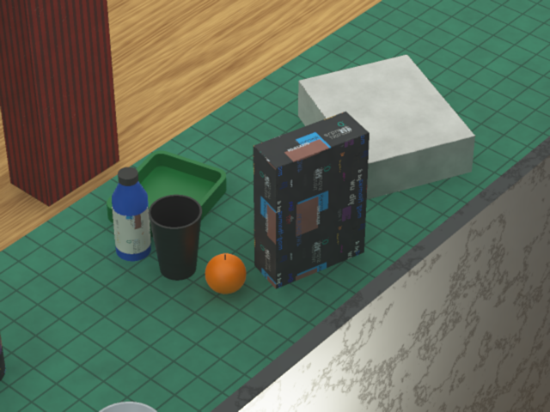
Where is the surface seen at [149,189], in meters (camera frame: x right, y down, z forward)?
(-0.200, -0.027, 2.633)

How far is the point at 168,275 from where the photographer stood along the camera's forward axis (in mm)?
2468

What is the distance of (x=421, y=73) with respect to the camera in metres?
2.756

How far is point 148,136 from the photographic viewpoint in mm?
4195

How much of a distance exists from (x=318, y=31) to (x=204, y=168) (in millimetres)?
1988

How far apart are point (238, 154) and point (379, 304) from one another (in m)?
1.053

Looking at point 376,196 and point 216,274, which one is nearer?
point 216,274

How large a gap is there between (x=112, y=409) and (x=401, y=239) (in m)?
0.562

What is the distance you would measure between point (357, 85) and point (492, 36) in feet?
1.214

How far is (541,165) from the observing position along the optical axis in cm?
185.0

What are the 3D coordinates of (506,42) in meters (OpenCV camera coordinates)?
(0.416, -0.294, 2.960)

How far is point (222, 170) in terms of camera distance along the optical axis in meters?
2.629

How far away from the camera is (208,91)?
14.263ft

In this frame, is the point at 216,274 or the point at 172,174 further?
the point at 172,174

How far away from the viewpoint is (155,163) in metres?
2.672

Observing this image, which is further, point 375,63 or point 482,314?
point 375,63

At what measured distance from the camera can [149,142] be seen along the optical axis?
13.708ft
